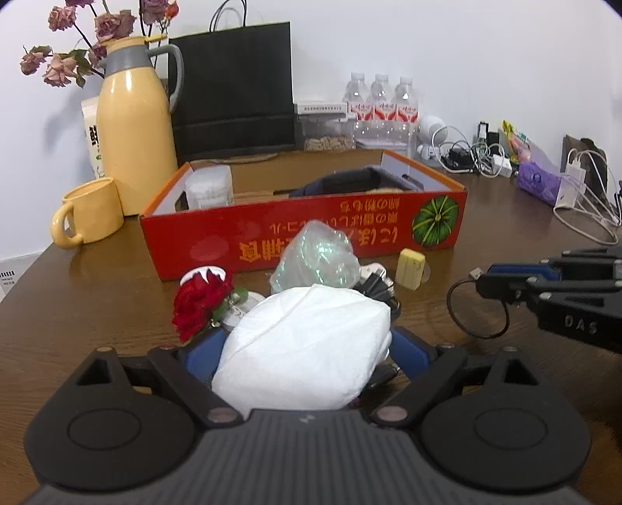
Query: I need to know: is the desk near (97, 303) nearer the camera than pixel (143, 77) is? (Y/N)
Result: Y.
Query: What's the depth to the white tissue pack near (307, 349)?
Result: 122 millimetres.
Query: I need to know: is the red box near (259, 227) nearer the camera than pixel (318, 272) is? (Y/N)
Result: N.
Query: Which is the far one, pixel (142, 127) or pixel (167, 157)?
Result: Pixel (167, 157).
